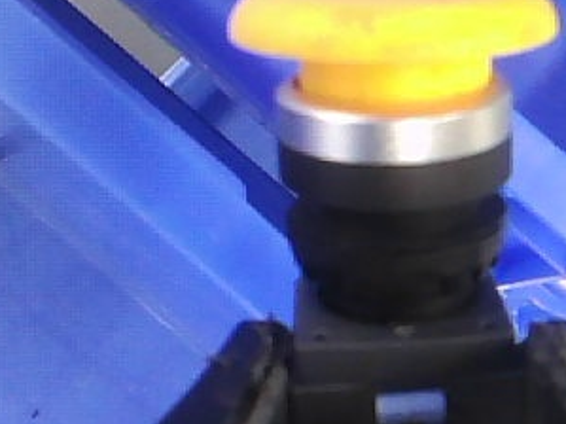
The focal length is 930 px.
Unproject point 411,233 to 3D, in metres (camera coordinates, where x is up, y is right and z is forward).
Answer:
(-0.003, 0.016, 0.115)

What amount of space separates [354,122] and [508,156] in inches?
0.87

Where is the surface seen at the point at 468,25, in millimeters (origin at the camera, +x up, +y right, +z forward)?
(22, 21, 106)

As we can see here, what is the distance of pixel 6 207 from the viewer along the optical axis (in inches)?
13.14

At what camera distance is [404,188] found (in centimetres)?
11.2

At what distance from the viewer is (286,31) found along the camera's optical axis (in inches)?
4.36

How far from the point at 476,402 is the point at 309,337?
0.073 feet

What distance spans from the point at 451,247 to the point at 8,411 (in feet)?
0.806

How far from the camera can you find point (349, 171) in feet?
0.372

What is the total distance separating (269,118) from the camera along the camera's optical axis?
0.235m

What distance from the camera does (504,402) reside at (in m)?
0.116

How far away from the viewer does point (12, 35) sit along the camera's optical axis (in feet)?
0.608

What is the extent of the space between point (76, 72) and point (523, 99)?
9.42 inches

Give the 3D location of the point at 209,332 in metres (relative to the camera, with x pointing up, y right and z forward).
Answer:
(-0.038, -0.023, 0.306)

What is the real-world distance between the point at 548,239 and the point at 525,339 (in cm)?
10.3

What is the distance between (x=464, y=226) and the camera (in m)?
0.117

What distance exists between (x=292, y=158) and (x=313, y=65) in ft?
0.040

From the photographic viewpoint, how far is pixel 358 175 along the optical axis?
0.370ft
